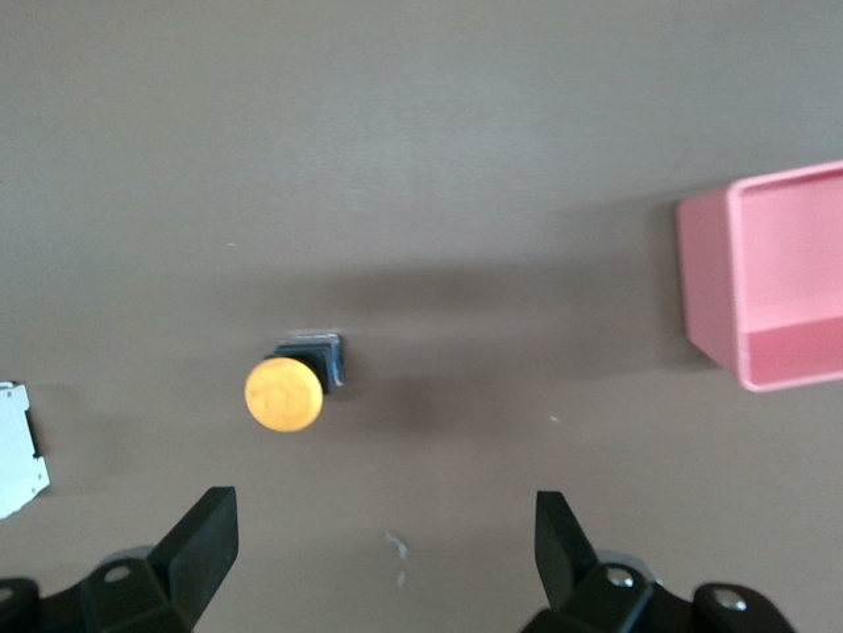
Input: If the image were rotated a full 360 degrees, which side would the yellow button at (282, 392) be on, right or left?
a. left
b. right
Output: a. left
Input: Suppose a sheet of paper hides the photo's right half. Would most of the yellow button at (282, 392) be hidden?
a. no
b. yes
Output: a. no
